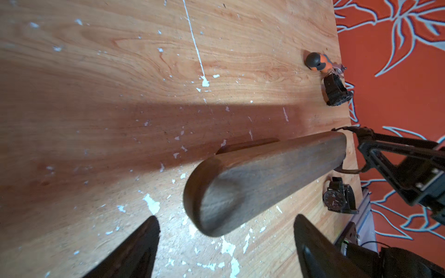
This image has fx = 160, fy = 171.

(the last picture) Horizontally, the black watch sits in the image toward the right.
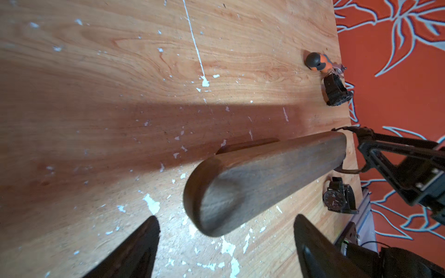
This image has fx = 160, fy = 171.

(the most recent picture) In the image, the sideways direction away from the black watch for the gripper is left.
